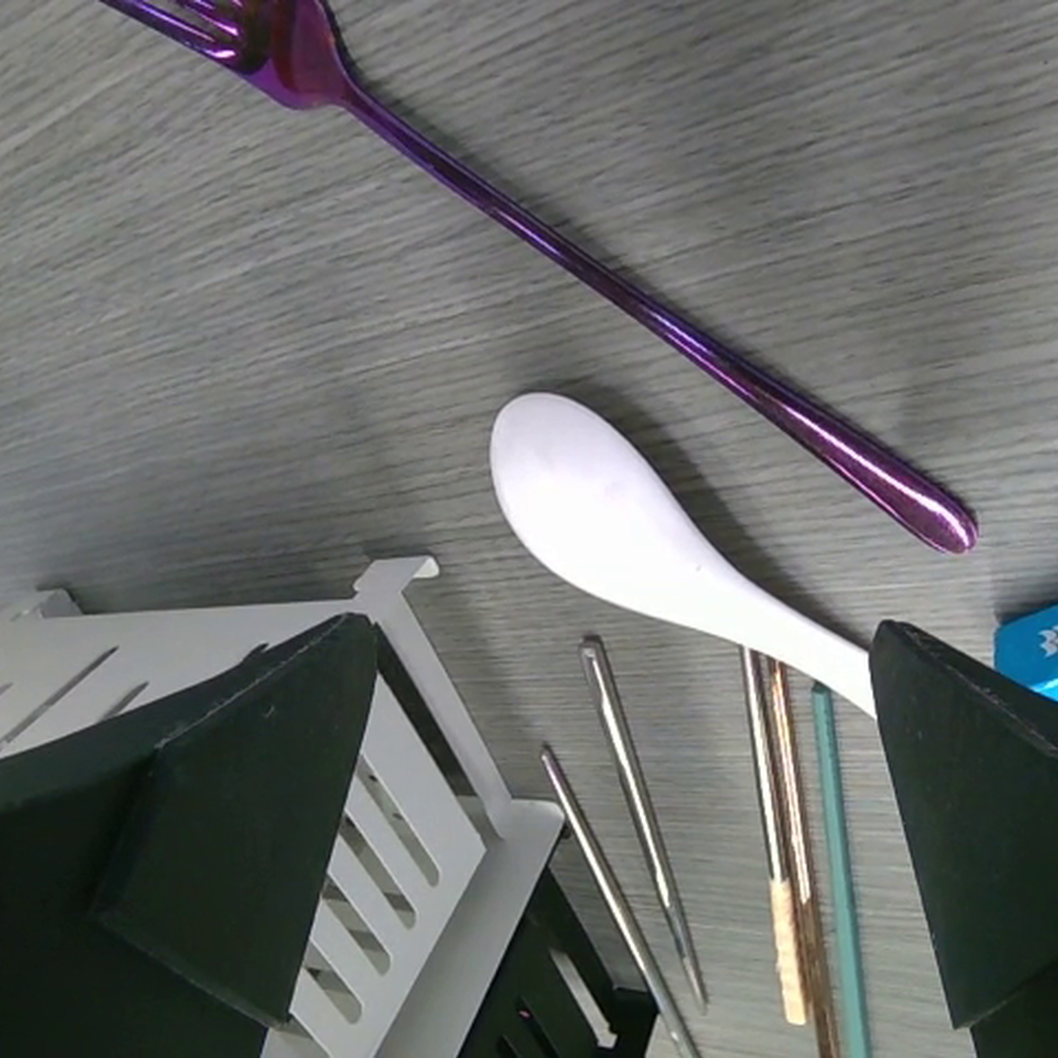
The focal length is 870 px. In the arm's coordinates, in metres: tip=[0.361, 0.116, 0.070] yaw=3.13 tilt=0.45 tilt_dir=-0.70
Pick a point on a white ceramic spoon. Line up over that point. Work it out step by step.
White ceramic spoon: pixel (583, 501)
Going straight down, the gripper lands at: (693, 504)
Offset right in the image ≈ -0.022 m
Offset up in the image ≈ -0.001 m
Image right, in the arm's axes = (cos(yaw), sin(yaw)) = (cos(3.13), sin(3.13)) = (-1.000, 0.012)
Image up, in the arm's axes = (-sin(yaw), cos(yaw)) = (-0.012, -1.000)
Move = offset right × image right + offset up × image up = -0.022 × (-1.000, 0.012) + (-0.001) × (-0.012, -1.000) = (0.022, 0.001) m
Target = tip + move = (0.361, 0.116) + (0.022, 0.001) = (0.383, 0.117) m
Length of the move = √(0.022² + 0.001²) = 0.022 m
Lined up to begin with (within 0.02 m)? 0.022 ≥ 0.02, so no
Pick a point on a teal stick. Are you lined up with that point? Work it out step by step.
Teal stick: pixel (829, 750)
Going straight down, the gripper lands at: (693, 504)
Offset right in the image ≈ 0.038 m
Offset up in the image ≈ -0.073 m
Image right, in the arm's axes = (cos(yaw), sin(yaw)) = (cos(3.13), sin(3.13)) = (-1.000, 0.012)
Image up, in the arm's axes = (-sin(yaw), cos(yaw)) = (-0.012, -1.000)
Move = offset right × image right + offset up × image up = 0.038 × (-1.000, 0.012) + (-0.073) × (-0.012, -1.000) = (-0.037, 0.073) m
Target = tip + move = (0.361, 0.116) + (-0.037, 0.073) = (0.324, 0.189) m
Length of the move = √((-0.037)² + 0.073²) = 0.082 m
Lined up (within 0.02 m)? 0.082 ≥ 0.02, so no
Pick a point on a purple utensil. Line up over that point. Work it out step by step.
Purple utensil: pixel (281, 45)
Going straight down, the gripper lands at: (693, 504)
Offset right in the image ≈ -0.087 m
Offset up in the image ≈ 0.083 m
Image right, in the arm's axes = (cos(yaw), sin(yaw)) = (cos(3.13), sin(3.13)) = (-1.000, 0.012)
Image up, in the arm's axes = (-sin(yaw), cos(yaw)) = (-0.012, -1.000)
Move = offset right × image right + offset up × image up = -0.087 × (-1.000, 0.012) + 0.083 × (-0.012, -1.000) = (0.086, -0.084) m
Target = tip + move = (0.361, 0.116) + (0.086, -0.084) = (0.447, 0.032) m
Length of the move = √(0.086² + (-0.084)²) = 0.120 m
Lined up to begin with (within 0.02 m)? 0.120 ≥ 0.02, so no
